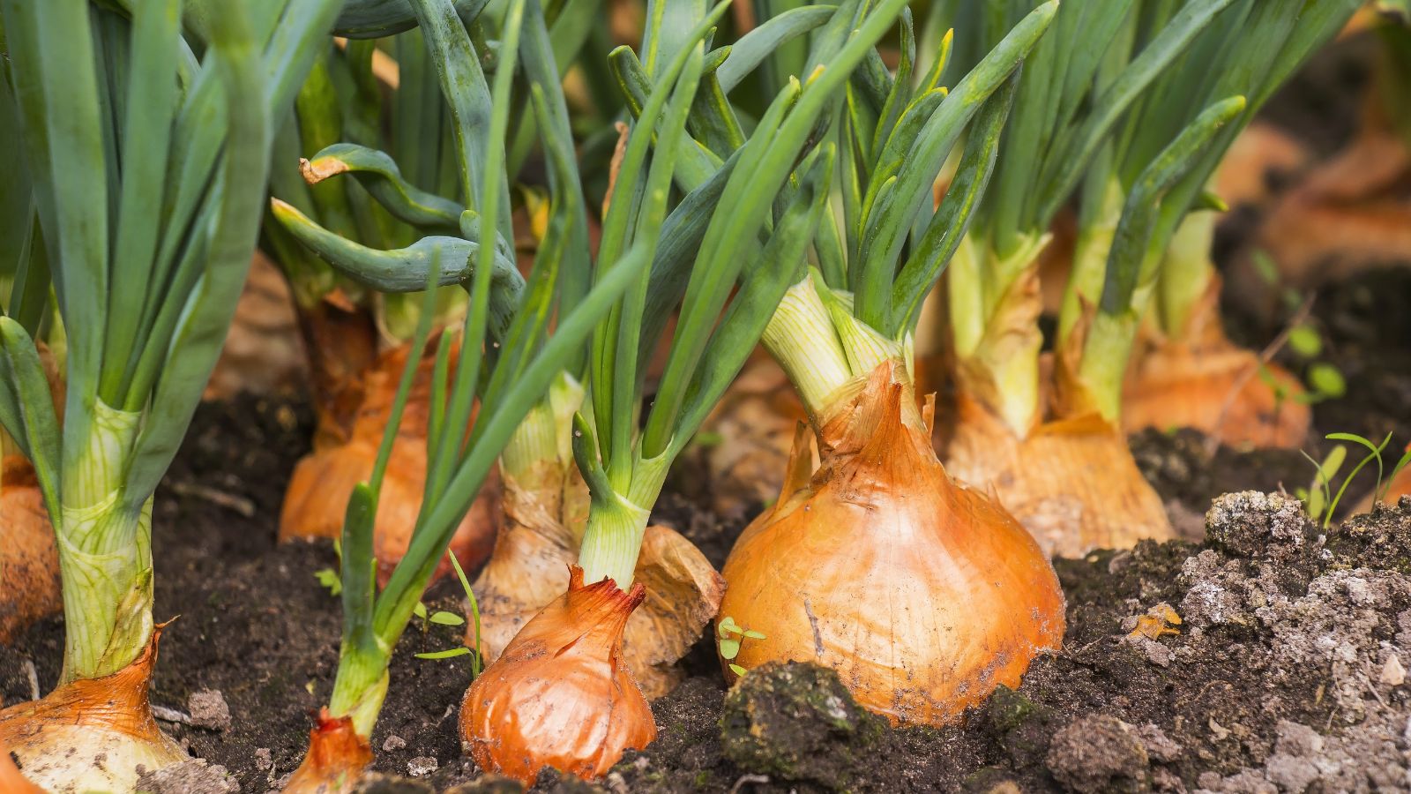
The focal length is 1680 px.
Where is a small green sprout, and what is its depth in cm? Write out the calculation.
Position in the image: (456, 622)
Edge pixels: (449, 551), (472, 678)
Span in pixels = sqrt((472 - 449)^2 + (678 - 551)^2) = 129 px
True span: about 3.0 cm
Depth = focal length * true span / span in pixels = 1680 * 3.0 / 129 = 39.1 cm
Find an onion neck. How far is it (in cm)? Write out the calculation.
Position in the image: (103, 551)
Edge pixels: (100, 676), (103, 404)
Span in pixels = sqrt((103 - 100)^2 + (676 - 404)^2) = 272 px
True span: about 5.8 cm
Depth = focal length * true span / span in pixels = 1680 * 5.8 / 272 = 35.8 cm
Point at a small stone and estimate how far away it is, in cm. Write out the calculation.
Position in the image: (799, 726)
Edge pixels: (724, 705), (875, 747)
Span in pixels = sqrt((875 - 724)^2 + (747 - 705)^2) = 157 px
True span: about 3.2 cm
Depth = focal length * true span / span in pixels = 1680 * 3.2 / 157 = 34.2 cm
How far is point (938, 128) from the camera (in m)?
0.36
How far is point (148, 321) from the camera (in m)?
0.34
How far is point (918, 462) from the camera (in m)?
0.38
